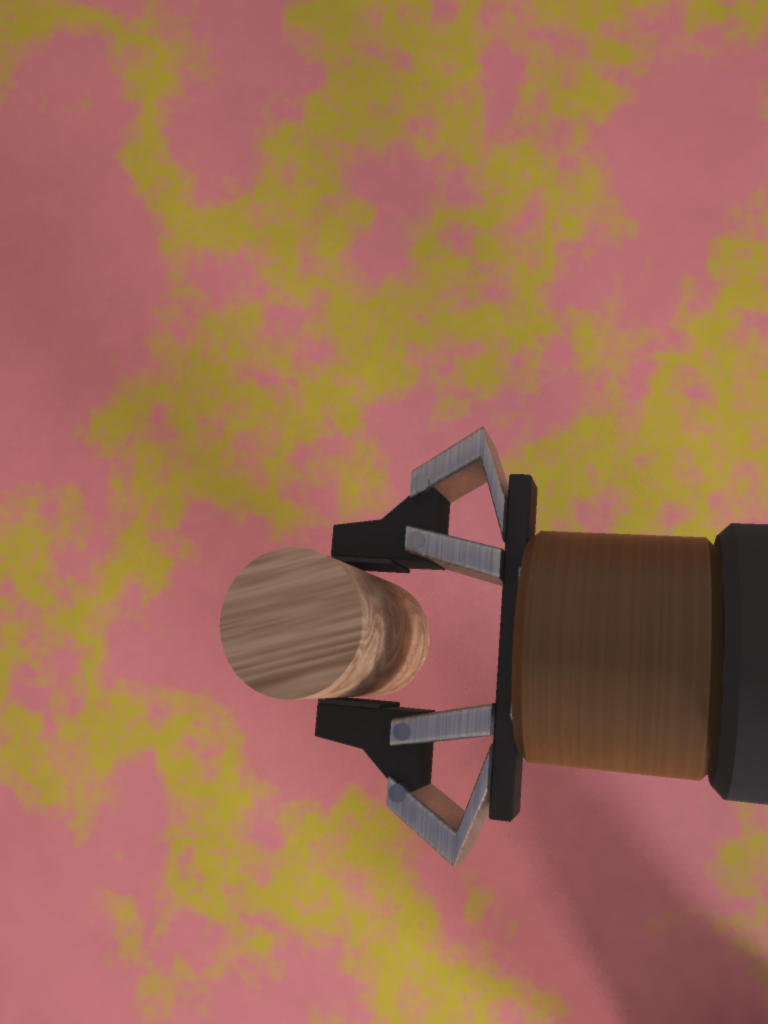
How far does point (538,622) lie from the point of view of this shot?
21.7 cm
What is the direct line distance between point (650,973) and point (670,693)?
37.2 cm
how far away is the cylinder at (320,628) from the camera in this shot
22.2 cm
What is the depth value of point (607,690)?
21.2 cm
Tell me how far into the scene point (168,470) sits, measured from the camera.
52.3 cm
